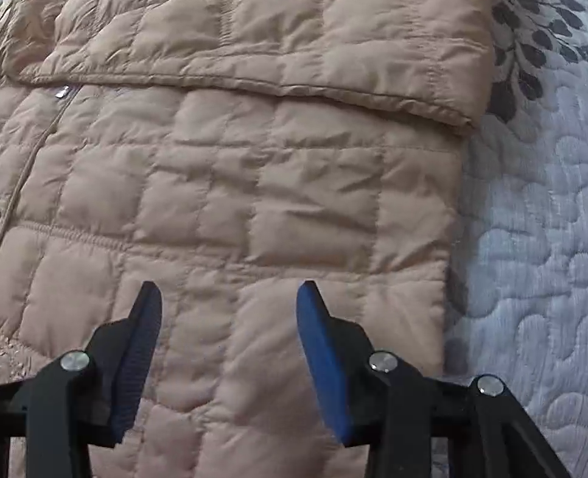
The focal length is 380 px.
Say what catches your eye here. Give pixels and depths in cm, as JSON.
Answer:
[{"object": "tan quilted jacket", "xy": [228, 179], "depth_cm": 15.4}]

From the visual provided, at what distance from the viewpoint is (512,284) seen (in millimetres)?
144

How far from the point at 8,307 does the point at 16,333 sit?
16 mm

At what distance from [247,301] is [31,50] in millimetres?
252

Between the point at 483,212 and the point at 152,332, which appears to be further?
the point at 483,212

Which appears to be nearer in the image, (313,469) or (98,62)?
(313,469)

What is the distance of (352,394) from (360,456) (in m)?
0.054

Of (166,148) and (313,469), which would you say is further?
(166,148)

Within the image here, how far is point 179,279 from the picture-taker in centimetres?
14.4

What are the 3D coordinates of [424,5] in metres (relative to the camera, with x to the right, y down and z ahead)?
(0.072, -0.114, 0.154)

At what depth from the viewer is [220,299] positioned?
5.50 inches

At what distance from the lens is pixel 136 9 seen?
0.190m

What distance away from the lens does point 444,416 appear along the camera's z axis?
0.239 ft

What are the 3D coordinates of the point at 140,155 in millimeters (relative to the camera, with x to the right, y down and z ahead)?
(-73, -40, 164)

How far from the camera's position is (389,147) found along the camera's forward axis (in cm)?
14.8

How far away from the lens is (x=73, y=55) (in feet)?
0.640

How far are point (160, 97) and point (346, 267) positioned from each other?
128 mm

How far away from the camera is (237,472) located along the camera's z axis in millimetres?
114
